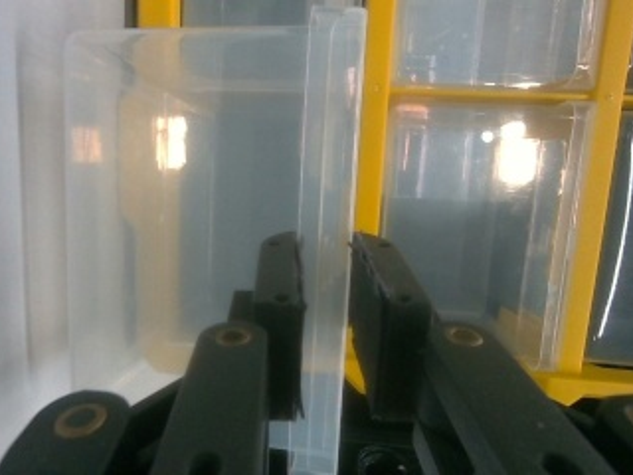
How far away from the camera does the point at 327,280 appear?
0.087m

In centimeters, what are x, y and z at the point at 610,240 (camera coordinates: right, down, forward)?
(13.4, 0.1, 20.6)

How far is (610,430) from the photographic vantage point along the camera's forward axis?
0.060m

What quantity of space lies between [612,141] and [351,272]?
159 millimetres

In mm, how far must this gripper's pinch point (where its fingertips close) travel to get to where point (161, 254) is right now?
89

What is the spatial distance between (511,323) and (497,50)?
123 millimetres

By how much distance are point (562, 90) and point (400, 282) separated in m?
0.156

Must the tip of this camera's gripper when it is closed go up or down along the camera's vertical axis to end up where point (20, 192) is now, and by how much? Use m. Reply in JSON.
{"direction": "up", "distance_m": 0.021}

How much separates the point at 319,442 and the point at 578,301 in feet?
0.488

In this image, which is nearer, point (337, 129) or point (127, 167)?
point (337, 129)

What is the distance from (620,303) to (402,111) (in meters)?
0.138

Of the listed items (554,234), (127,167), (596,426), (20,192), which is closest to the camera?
(596,426)

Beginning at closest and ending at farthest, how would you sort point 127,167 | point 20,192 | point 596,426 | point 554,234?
point 596,426, point 20,192, point 127,167, point 554,234

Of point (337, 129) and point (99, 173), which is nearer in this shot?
point (337, 129)

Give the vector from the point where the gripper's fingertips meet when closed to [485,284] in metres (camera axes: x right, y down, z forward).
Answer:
(0.077, 0.015, 0.093)

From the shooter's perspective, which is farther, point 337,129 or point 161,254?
point 161,254

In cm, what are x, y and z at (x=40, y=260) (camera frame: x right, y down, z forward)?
(-9.3, 0.8, 13.7)

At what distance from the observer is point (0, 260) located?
0.408 feet

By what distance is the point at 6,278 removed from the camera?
127 mm

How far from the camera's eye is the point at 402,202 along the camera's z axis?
0.201 meters

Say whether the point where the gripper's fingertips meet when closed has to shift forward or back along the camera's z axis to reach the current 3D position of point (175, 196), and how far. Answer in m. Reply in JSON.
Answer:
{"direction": "forward", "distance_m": 0.056}

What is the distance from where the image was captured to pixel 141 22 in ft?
0.594

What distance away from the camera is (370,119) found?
18.7 cm

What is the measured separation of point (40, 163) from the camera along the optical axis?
134 mm

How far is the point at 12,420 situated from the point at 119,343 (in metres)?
0.042

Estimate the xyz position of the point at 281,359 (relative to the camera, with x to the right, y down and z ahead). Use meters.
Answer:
(-0.006, 0.021, 0.076)

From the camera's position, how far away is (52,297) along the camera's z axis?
0.145 meters
